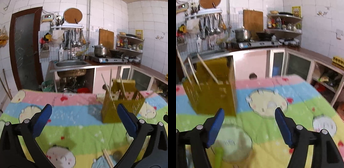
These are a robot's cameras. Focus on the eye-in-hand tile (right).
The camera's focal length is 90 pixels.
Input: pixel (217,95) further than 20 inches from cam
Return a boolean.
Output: False
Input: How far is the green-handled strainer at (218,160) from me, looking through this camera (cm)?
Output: 14.9 centimetres
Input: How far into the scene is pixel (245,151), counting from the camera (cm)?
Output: 18.7 centimetres
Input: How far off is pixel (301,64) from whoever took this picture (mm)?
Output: 1343 millimetres
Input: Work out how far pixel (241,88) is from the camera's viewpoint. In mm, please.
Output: 398 millimetres
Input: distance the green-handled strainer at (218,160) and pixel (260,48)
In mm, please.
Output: 1317 millimetres
